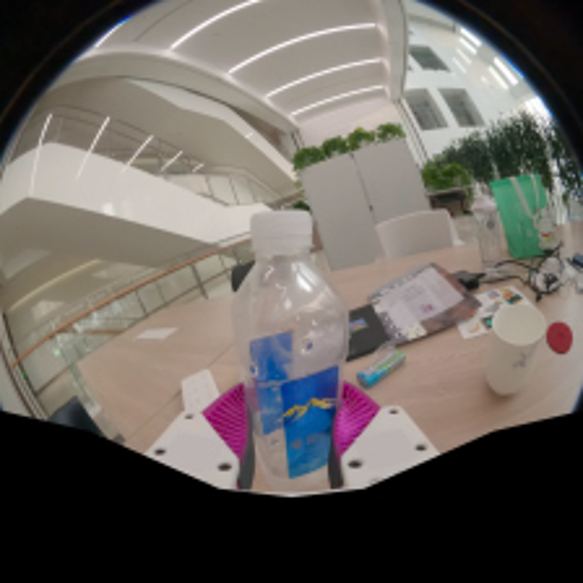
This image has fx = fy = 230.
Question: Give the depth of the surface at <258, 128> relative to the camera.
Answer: Judging by eye, the surface at <258, 128> is 5.90 metres from the camera.

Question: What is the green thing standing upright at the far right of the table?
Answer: A green bag

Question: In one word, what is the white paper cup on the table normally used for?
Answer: Drinking

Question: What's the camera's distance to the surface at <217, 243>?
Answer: Judging by eye, the surface at <217, 243> is 3.80 metres from the camera.

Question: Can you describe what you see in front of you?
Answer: My gripper is around a clear plastic bottle at a wooden table scattered with papers, cables and a cup, inside a bright, modern building with plants.

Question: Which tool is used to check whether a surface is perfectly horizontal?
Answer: A spirit level

